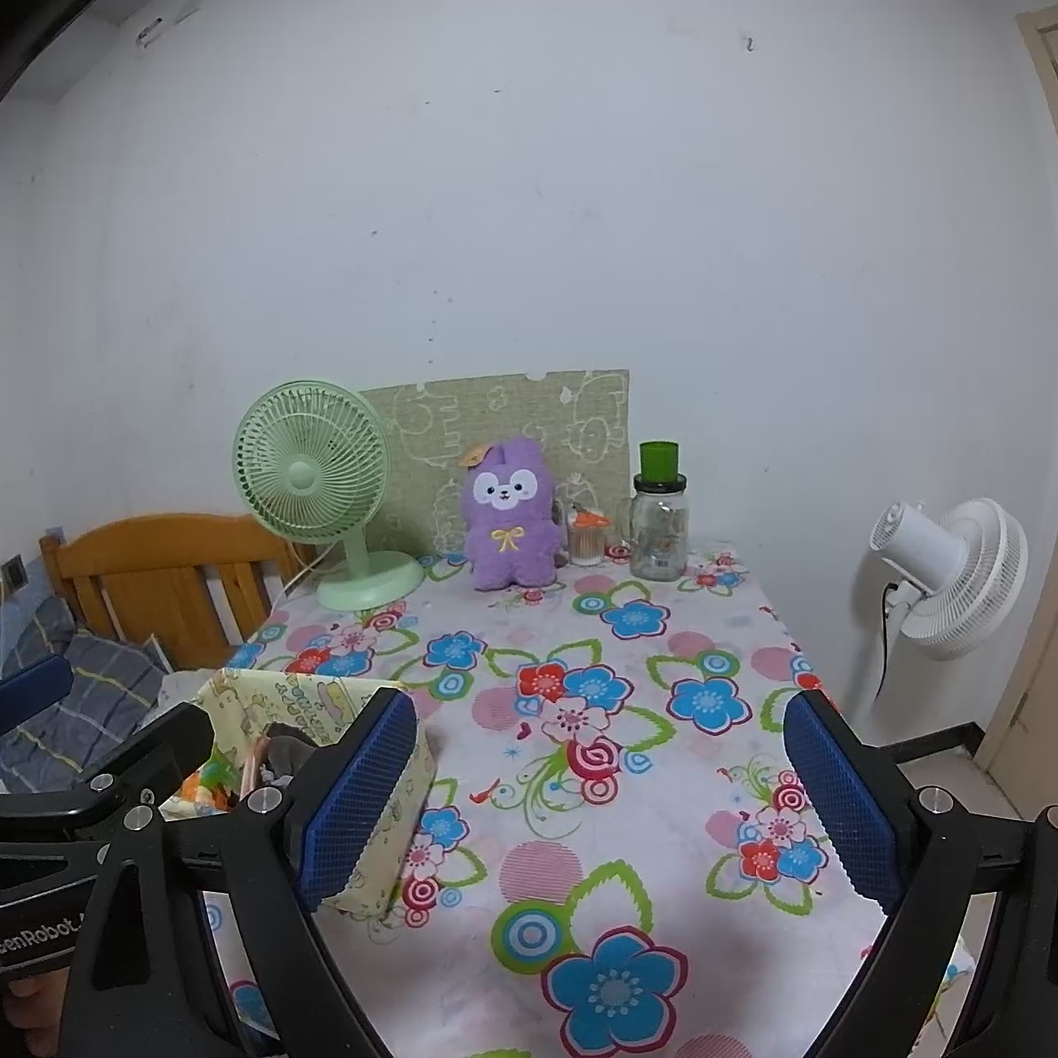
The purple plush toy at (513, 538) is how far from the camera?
68 centimeters
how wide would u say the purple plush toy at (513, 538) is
12 centimeters
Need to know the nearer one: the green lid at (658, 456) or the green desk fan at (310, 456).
the green desk fan
